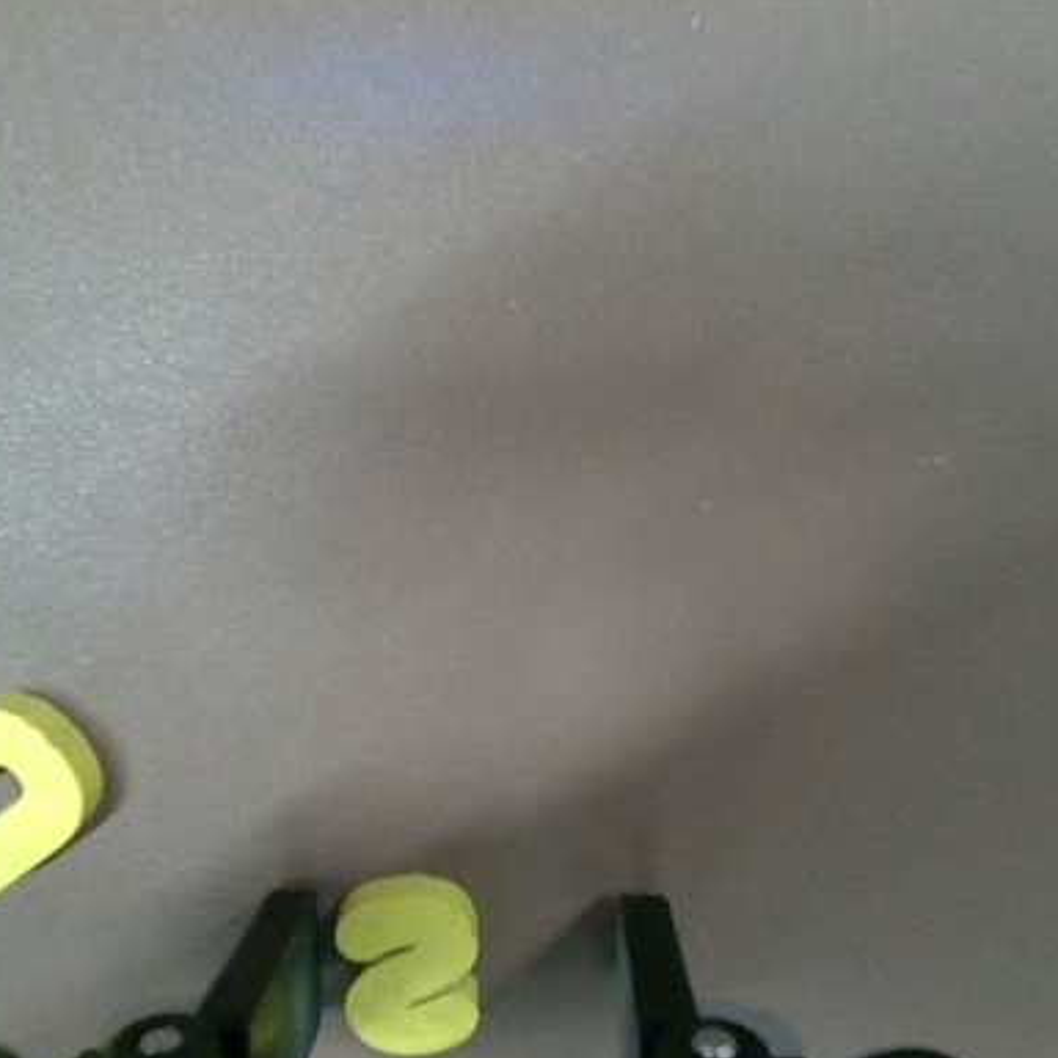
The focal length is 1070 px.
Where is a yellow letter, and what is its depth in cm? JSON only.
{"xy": [406, 927], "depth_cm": 14.9}
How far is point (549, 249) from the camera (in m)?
0.141
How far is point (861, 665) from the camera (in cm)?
15.3
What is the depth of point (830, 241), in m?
0.142
